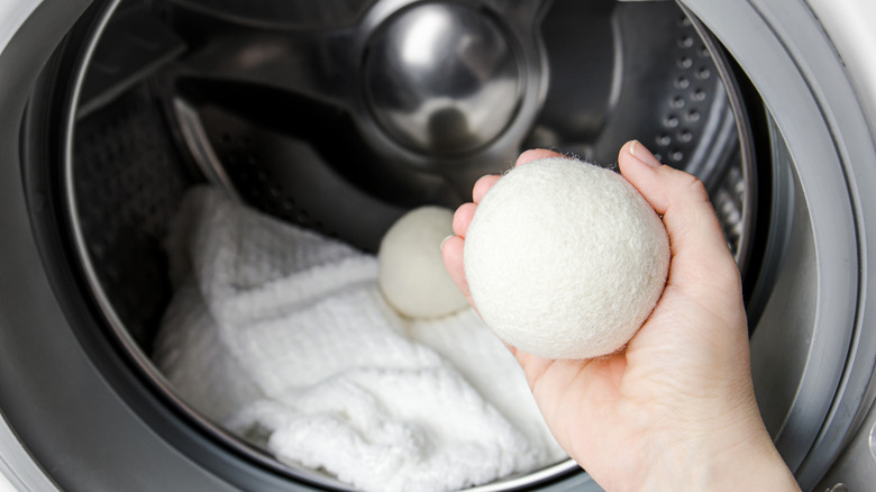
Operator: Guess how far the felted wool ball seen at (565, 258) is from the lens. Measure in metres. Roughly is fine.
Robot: ~0.31m.
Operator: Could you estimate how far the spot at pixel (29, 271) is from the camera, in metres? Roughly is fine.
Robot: ~0.35m.
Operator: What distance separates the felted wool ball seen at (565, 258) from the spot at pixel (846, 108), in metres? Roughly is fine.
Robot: ~0.10m.
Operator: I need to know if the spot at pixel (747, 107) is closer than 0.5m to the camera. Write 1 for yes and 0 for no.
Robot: 1
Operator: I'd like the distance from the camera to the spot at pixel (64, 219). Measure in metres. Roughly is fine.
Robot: ~0.37m.
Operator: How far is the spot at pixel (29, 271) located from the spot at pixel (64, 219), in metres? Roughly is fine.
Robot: ~0.03m.
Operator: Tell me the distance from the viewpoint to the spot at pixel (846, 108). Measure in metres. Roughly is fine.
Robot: ~0.28m.
